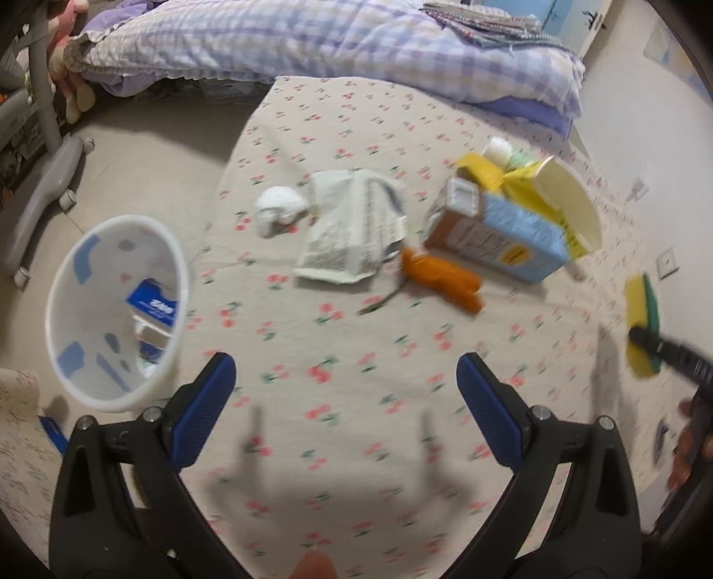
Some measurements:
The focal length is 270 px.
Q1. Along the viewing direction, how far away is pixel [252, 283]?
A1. 188 millimeters

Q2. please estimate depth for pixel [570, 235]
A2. 208 millimeters

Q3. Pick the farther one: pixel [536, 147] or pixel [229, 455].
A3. Pixel [536, 147]

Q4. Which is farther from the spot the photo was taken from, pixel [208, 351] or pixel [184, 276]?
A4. Pixel [184, 276]

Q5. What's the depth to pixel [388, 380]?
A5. 165 millimeters

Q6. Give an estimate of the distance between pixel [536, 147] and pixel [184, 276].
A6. 482 millimeters

